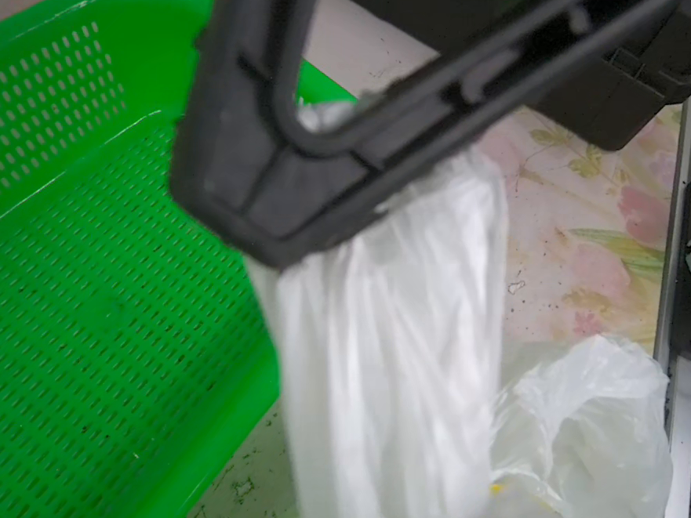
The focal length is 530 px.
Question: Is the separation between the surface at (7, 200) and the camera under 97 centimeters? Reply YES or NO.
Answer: YES

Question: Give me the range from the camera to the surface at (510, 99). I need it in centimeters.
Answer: 6.3 centimeters from the camera.

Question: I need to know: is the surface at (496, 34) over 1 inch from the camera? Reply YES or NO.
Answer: YES

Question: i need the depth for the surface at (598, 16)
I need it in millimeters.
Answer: About 61 millimeters.

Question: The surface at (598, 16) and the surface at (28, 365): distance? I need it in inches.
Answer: Close to 15.2 inches.

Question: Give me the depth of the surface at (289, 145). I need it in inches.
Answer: Approximately 2.4 inches.

